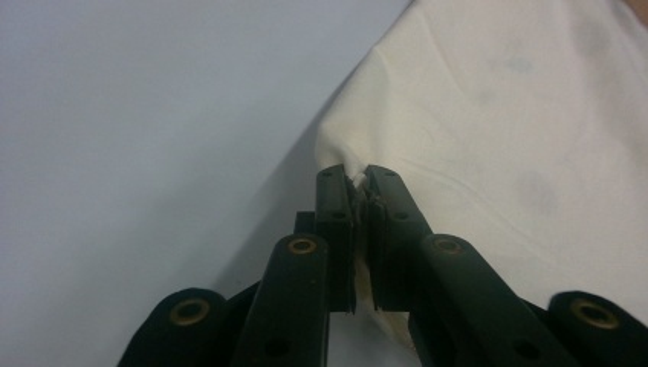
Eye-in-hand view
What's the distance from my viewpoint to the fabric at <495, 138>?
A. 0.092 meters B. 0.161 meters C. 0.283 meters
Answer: B
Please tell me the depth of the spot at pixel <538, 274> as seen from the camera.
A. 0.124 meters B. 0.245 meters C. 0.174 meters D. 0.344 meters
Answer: A
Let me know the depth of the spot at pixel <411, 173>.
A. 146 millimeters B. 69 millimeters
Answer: A
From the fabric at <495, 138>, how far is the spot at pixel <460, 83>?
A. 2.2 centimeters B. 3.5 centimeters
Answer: B
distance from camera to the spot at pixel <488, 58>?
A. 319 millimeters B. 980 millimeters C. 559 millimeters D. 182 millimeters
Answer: D
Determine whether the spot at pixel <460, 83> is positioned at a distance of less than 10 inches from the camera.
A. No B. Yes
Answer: B
